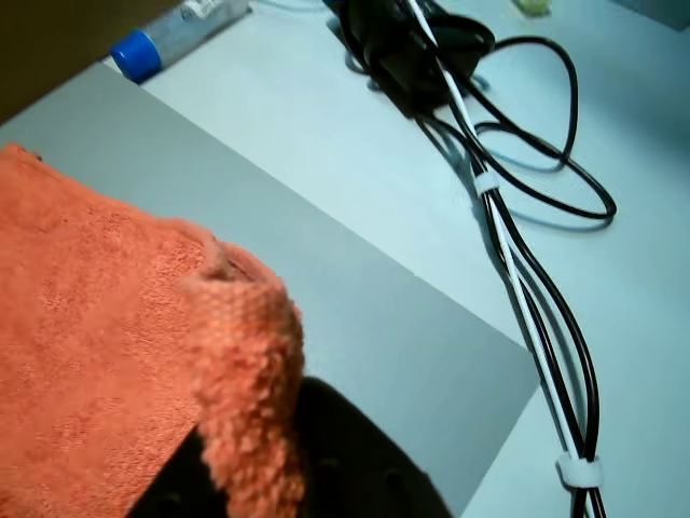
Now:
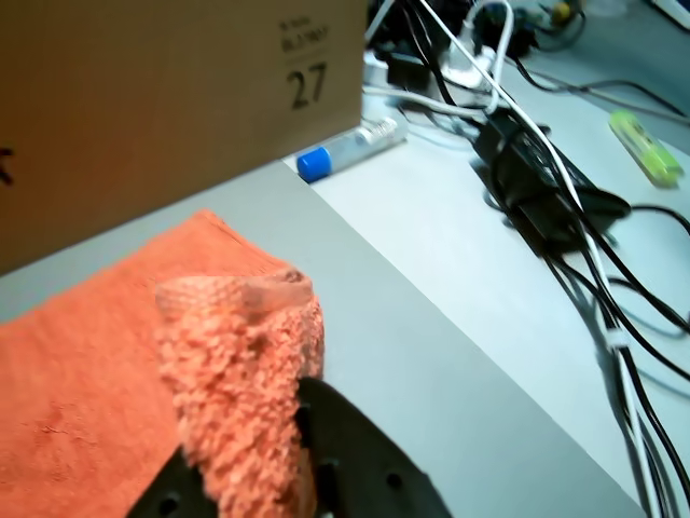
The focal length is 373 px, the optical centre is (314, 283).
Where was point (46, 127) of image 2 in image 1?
out of view
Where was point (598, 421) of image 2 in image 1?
[478, 274]
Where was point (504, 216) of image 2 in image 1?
[368, 79]
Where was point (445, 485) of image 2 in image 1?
[330, 377]
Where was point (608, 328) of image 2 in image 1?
[477, 175]
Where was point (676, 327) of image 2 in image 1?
[553, 160]
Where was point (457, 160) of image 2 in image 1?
[311, 23]
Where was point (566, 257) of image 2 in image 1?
[437, 111]
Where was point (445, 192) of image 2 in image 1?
[302, 64]
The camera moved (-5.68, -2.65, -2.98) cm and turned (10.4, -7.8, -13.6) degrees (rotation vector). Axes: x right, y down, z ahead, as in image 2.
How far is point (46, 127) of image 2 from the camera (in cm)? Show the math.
Same point in image 1: out of view, so can't triangulate
Estimated depth ≈ 25.9 cm
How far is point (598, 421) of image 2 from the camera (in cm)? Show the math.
Same point in image 1: (478, 274)
Lens distortion: small
Without the rotation = (478, 274) rotated by (-10.4, 7.8, 13.6) degrees = (536, 393)
Parallax in x = 536 - 598 = -62 px
Pixels from centre = 536 - 314 = 222 px
Depth = (focal length * move right - pixels from centre * move ahead) / parallax = (373 * (-5.68) - 222 * (-2.98)) / (-62) = (-2118.64 - (-661.56)) / (-62) = -1457.08 / (-62) = 23.5 cm
